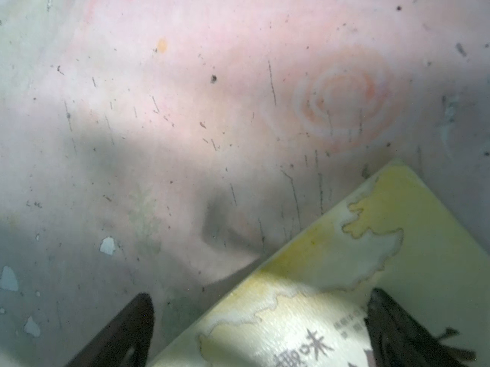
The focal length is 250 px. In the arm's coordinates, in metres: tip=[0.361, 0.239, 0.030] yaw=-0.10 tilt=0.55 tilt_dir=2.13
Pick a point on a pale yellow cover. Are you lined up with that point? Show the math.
Pale yellow cover: pixel (285, 325)
Where the gripper would land: (265, 281)
Offset right in the image ≈ 0.009 m
Offset up in the image ≈ -0.016 m
Image right, in the arm's axes = (cos(yaw), sin(yaw)) = (cos(-0.10), sin(-0.10)) = (0.995, -0.100)
Image up, in the arm's axes = (-sin(yaw), cos(yaw)) = (0.100, 0.995)
Move = offset right × image right + offset up × image up = 0.009 × (0.995, -0.100) + (-0.016) × (0.100, 0.995) = (0.007, -0.017) m
New position = tip + move = (0.361, 0.239) + (0.007, -0.017) = (0.368, 0.222) m
Distance to move = √(0.007² + (-0.017)²) = 0.018 m
Lined up (within 0.02 m)? 0.018 < 0.02, so yes
